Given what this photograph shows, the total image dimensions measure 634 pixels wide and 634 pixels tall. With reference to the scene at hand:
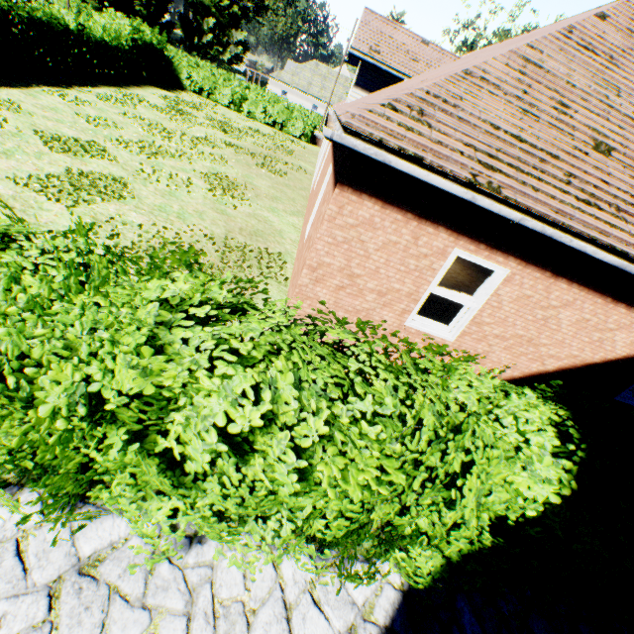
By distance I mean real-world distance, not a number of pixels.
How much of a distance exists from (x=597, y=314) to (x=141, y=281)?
7.02 meters

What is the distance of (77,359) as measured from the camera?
1.68 metres

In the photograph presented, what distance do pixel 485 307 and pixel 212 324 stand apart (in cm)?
494

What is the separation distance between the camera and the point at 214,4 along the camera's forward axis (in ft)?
196

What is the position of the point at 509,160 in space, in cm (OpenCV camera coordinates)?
(273, -221, 450)

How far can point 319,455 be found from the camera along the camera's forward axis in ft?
6.81

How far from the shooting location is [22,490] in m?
2.79

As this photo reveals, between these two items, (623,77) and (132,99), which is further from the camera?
(132,99)

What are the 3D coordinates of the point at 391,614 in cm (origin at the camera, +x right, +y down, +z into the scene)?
(73, 289, 308)

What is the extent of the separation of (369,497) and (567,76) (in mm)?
7385

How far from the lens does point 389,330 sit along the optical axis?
591 centimetres

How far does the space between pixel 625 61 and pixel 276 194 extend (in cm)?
1009

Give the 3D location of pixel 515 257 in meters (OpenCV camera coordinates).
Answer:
(3.15, -0.95, 5.03)

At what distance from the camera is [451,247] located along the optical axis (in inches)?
196

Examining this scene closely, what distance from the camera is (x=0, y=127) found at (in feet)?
27.3

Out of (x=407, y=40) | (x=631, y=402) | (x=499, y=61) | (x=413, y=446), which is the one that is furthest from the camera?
(x=407, y=40)

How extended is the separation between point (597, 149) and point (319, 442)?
6494 millimetres

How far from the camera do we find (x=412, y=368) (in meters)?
2.71

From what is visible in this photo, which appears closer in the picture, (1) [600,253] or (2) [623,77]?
(1) [600,253]

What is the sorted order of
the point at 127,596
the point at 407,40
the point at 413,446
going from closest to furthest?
the point at 413,446, the point at 127,596, the point at 407,40

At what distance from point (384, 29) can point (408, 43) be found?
1.09 metres

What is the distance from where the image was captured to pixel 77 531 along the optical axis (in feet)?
8.89
